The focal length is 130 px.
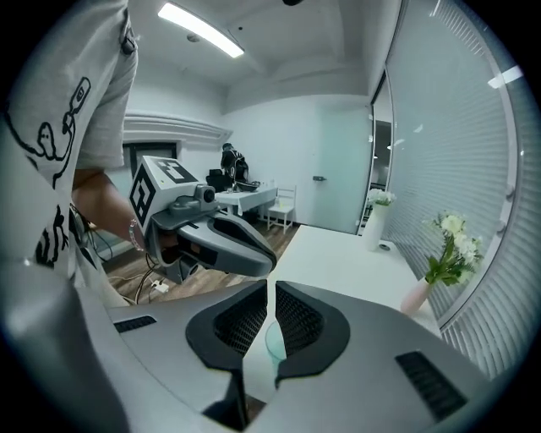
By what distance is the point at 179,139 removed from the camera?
6.318ft

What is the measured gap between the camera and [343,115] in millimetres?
1486

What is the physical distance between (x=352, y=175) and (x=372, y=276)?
6.056 feet

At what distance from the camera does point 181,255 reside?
13.5 cm

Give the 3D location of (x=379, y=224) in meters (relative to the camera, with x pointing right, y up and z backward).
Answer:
(0.508, -0.035, -0.485)

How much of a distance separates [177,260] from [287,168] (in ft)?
7.55

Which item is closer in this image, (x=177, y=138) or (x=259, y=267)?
(x=259, y=267)

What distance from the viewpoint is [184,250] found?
0.13 meters

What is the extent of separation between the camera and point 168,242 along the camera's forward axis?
12.2 cm

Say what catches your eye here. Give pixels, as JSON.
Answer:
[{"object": "cup", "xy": [275, 342]}]

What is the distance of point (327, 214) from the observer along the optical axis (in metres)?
2.13

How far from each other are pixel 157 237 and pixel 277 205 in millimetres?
2315

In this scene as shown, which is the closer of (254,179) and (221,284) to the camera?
(221,284)

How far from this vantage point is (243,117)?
2.22 meters

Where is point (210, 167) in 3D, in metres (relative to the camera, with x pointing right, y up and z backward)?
(-1.409, 1.149, -2.696)

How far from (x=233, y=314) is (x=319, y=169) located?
2.23m

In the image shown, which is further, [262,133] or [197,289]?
[262,133]

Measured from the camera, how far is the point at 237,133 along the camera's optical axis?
7.897 ft
